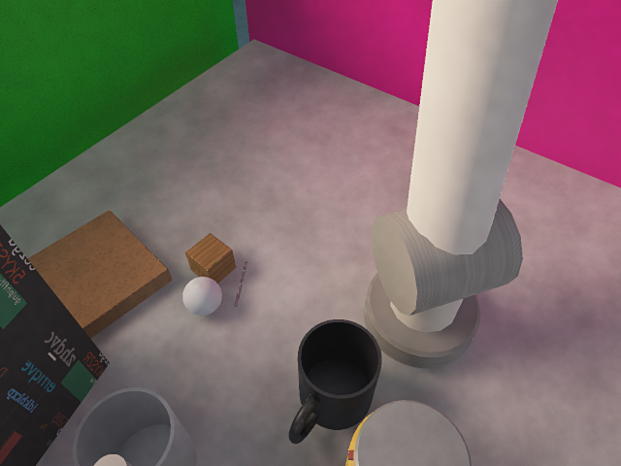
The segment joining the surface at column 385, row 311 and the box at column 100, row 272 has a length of 327 mm.
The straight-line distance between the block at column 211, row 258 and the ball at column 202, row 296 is 50 mm.
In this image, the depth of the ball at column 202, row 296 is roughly 516 mm.
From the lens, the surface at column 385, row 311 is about 510 mm away.
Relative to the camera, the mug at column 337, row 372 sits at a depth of 500 mm.
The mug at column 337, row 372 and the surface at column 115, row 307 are 251 mm apart.
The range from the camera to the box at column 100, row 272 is 554 mm.
